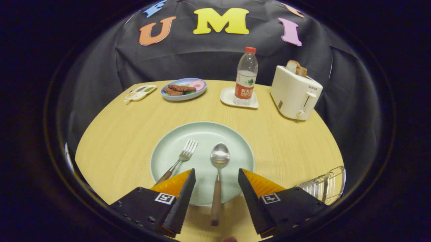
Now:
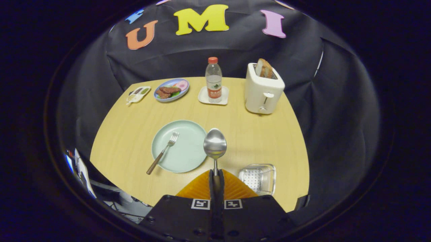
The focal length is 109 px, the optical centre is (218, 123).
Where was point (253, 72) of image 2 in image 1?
[289, 71]
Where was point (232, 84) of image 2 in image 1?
[255, 89]
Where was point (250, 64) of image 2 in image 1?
[279, 66]
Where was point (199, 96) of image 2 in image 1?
[221, 97]
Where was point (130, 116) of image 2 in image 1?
[126, 116]
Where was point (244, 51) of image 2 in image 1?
[265, 57]
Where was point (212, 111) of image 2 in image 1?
[240, 114]
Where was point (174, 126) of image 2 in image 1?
[193, 130]
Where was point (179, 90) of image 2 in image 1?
[194, 89]
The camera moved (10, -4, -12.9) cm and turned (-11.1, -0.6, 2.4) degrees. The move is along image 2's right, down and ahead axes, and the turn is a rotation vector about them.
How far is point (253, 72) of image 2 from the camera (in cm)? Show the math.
Match in image 1: (289, 71)
Lens distortion: too large to triangulate
Depth ~ 34.4 cm
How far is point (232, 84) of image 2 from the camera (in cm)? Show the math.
Match in image 1: (255, 89)
Lens distortion: too large to triangulate
Depth ~ 57.1 cm
